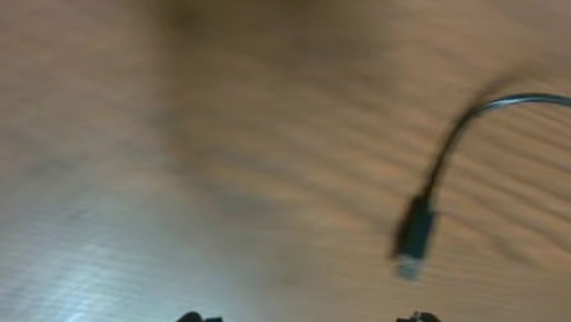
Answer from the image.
Input: Does the spot at pixel (345,35) lie farther from the camera than the spot at pixel (530,295)? (yes/no)
Output: no
Input: What's the distance from my viewpoint to the spot at pixel (25,142) in centimeters? A rough figure will do. Leave out the unit.
Output: 18
Input: distance from the spot at pixel (393,54) to the spot at pixel (97,62) in centimeters? A rough figure will do. Leave out the unit.
Output: 14
Input: The spot at pixel (532,13) vs the spot at pixel (169,198), which is nearer the lens?
Output: spot at pixel (169,198)
Input: How far off is the spot at pixel (393,54) from whoever took this picture in centimeters? A rough figure will do. Leave out the unit.
Output: 22
Input: So how far away from us is the spot at pixel (97,62) in this picture in centimeters? A rough figure will do. Leave out the unit.
Output: 18
